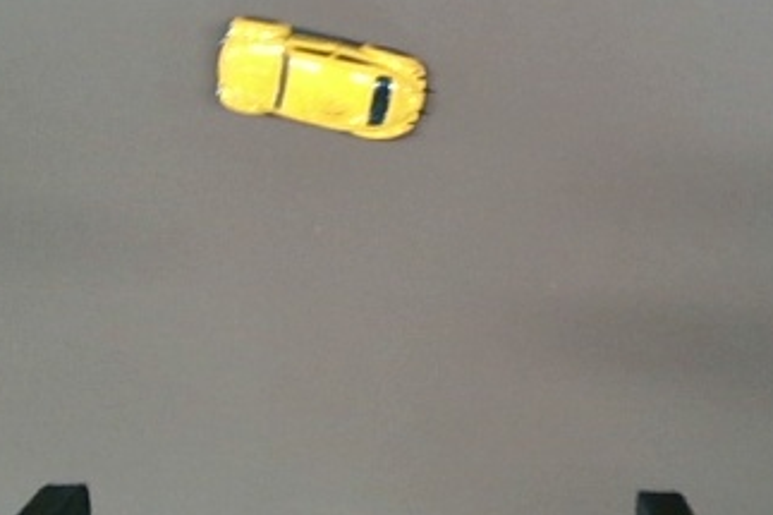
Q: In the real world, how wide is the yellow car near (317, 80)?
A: about 4.4 cm
